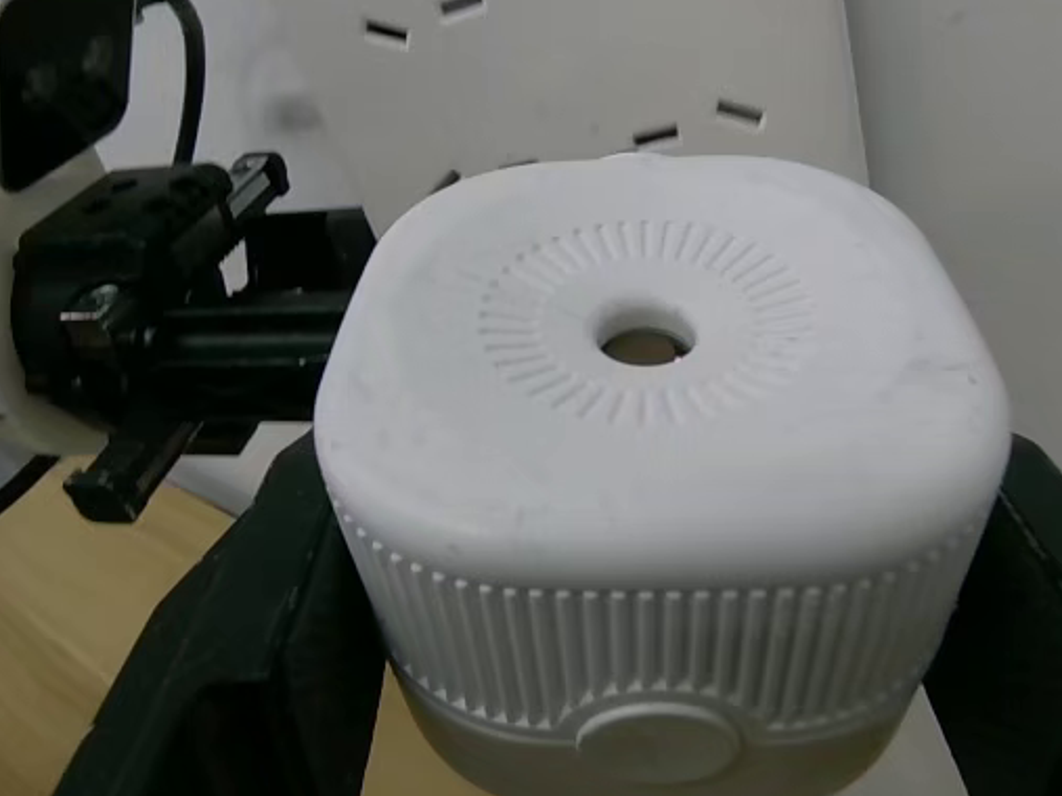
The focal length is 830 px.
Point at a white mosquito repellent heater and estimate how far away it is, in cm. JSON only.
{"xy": [660, 419], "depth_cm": 6.4}
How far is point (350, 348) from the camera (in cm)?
7.2
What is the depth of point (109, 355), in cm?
15.2
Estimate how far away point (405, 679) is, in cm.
7.4
